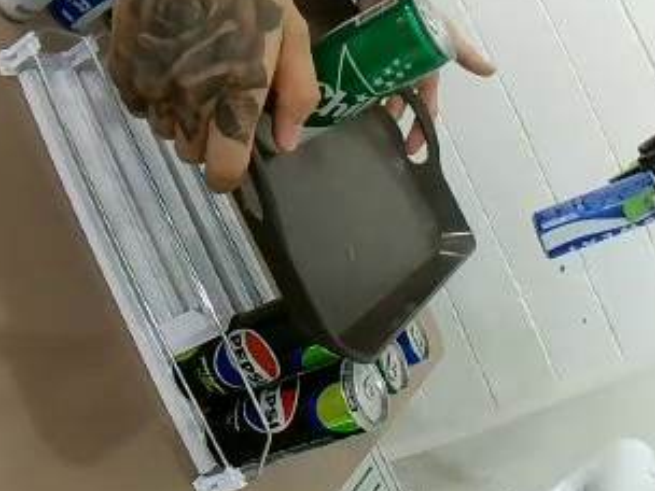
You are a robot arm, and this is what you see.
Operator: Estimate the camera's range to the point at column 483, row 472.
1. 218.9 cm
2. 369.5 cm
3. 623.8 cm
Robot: 1. 218.9 cm
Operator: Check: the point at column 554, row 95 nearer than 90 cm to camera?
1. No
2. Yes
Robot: 1. No
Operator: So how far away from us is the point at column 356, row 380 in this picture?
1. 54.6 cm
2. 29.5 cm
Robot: 1. 54.6 cm
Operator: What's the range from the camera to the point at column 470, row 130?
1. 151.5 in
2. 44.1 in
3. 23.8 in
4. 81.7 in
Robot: 4. 81.7 in
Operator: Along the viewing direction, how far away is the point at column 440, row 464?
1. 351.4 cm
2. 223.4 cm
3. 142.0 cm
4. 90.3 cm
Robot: 2. 223.4 cm
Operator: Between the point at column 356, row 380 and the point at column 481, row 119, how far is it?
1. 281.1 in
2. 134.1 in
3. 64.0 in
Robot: 3. 64.0 in
